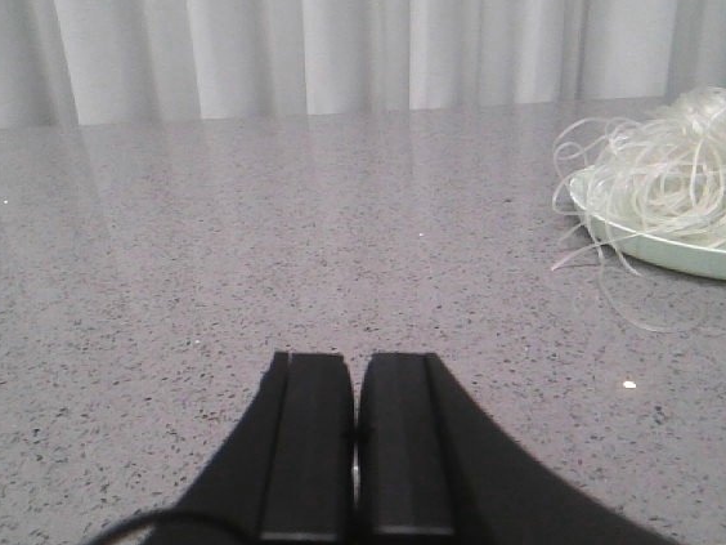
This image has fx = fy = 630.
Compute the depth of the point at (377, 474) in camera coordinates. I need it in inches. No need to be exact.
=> ~3 in.
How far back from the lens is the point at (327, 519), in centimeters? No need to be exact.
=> ~7 cm.
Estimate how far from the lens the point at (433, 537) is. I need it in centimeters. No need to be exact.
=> ~8 cm.
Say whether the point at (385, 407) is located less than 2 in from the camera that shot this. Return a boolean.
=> False
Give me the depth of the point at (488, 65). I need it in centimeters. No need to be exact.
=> ~78 cm.
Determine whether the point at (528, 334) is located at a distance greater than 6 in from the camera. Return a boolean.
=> True
